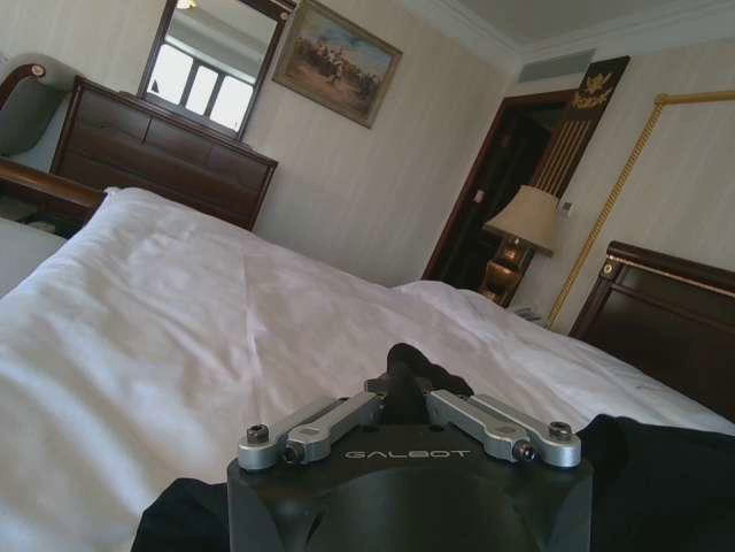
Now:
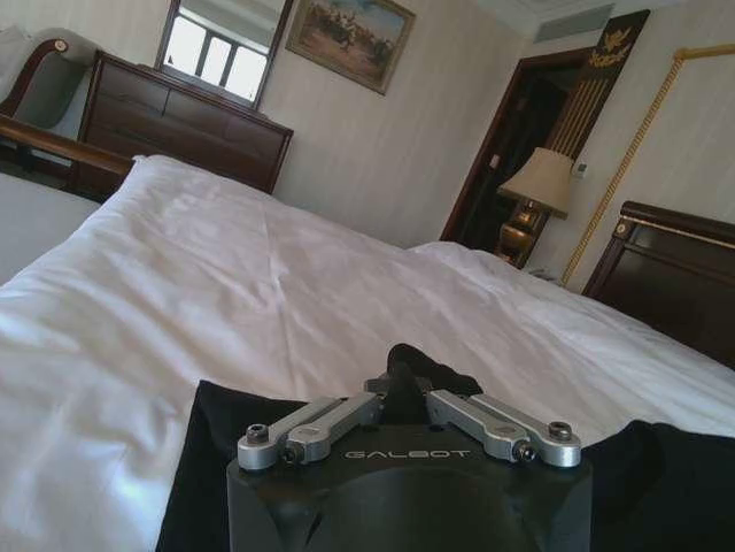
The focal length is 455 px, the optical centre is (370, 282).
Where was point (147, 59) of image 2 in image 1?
[130, 86]
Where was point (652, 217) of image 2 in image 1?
[639, 258]
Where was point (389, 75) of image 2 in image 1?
[375, 109]
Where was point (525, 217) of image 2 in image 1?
[511, 255]
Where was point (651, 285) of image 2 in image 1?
[639, 328]
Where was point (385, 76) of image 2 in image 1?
[371, 110]
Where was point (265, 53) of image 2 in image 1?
[252, 83]
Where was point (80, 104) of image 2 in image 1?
[57, 129]
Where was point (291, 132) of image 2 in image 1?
[275, 164]
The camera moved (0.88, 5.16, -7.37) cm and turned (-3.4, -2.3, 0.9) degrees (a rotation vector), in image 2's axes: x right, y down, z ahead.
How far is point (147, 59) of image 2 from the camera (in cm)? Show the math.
Same point in image 1: (130, 86)
Lens distortion: small
Corrected for the turn = (130, 86) rotated by (3.4, 2.3, -0.9) degrees = (143, 61)
Shift in x = 143 - 147 = -4 px, too small to triangulate
Depth ≈ 294.0 cm
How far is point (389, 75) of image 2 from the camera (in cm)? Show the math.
Same point in image 1: (375, 109)
Lens distortion: small
Corrected for the turn = (375, 109) rotated by (3.4, 2.3, -0.9) degrees = (391, 77)
Shift in x = 391 - 389 = 2 px, too small to triangulate
Depth ≈ 340.6 cm
